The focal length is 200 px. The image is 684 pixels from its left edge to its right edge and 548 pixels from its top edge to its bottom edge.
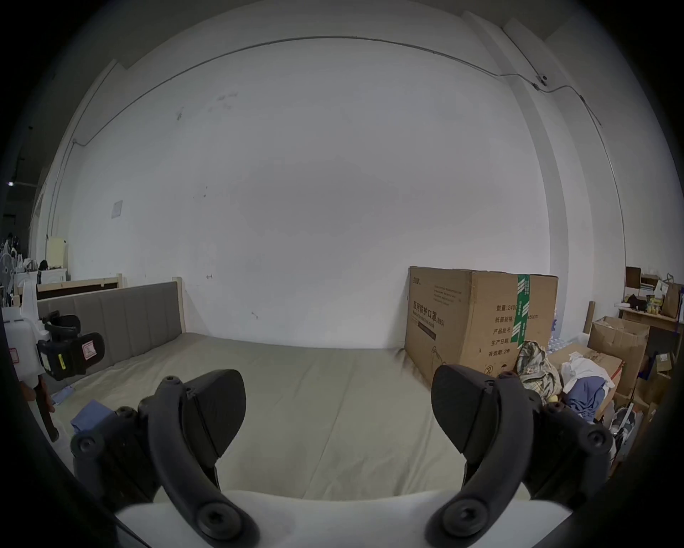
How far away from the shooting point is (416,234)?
44.80 inches

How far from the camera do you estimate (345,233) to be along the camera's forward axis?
1.135 meters

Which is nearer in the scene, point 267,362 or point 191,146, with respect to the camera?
point 267,362

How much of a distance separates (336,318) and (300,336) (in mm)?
250

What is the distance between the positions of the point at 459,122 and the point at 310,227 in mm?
1387

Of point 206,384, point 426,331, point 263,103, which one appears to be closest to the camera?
point 206,384

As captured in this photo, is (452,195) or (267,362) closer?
(267,362)

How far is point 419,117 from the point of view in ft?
3.550

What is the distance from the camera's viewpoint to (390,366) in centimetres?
91.5

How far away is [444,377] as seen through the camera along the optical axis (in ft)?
0.302

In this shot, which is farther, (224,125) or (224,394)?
(224,125)

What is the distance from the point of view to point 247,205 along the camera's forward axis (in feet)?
3.664

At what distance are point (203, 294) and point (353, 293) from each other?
991mm

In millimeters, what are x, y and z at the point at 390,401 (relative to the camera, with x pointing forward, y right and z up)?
(637, 178, -465)

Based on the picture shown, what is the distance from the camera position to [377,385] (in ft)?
2.458

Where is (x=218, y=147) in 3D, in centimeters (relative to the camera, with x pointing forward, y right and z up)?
(108.4, -88.0, 90.9)

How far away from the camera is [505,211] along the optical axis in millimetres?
1124

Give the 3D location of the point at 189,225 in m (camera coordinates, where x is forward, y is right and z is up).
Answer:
(1.113, -1.054, 0.337)

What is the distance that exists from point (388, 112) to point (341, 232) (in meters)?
0.933

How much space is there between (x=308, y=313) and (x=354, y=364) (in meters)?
0.400

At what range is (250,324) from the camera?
115.2 centimetres

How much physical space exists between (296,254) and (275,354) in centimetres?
57.2

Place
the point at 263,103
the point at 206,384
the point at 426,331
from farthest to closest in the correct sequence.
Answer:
the point at 263,103 → the point at 426,331 → the point at 206,384
